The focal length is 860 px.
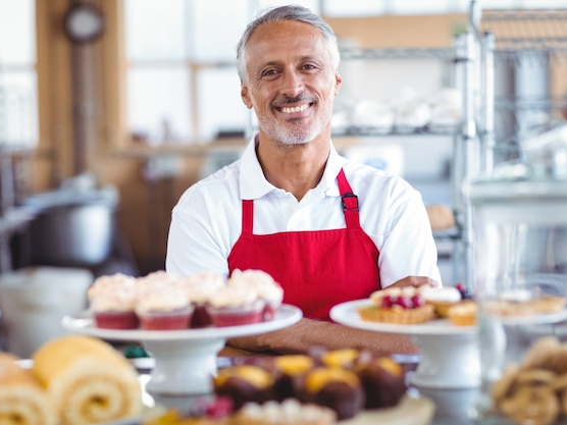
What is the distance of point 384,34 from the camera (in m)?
8.46

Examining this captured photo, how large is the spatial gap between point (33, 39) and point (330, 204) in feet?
25.6

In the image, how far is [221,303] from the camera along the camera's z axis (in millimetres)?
1218

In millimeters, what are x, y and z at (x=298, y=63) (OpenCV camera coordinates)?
(35, -347, 2009)

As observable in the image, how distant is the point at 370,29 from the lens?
8.47 meters

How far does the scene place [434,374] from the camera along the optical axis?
4.05ft

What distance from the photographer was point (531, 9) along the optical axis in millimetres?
3495

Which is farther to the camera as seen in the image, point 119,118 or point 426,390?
point 119,118

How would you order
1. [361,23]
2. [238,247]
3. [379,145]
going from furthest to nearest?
[361,23], [379,145], [238,247]

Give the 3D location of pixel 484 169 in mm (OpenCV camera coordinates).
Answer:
(803, -171, 3421)

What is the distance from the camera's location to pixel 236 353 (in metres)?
1.64

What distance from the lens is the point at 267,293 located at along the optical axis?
4.19 ft

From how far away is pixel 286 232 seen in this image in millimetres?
1846

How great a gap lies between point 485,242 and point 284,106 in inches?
37.1

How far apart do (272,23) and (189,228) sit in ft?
1.70

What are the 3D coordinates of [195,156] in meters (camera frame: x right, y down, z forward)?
(-0.90, -0.57, 8.82)

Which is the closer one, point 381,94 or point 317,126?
point 317,126

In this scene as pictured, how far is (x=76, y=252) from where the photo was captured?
22.5 feet

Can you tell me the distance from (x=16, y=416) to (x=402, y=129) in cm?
277

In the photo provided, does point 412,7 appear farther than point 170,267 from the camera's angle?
Yes

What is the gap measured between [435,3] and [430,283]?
7.41 metres

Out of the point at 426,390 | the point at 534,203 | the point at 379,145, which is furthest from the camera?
the point at 379,145

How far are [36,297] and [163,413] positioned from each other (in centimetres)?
406
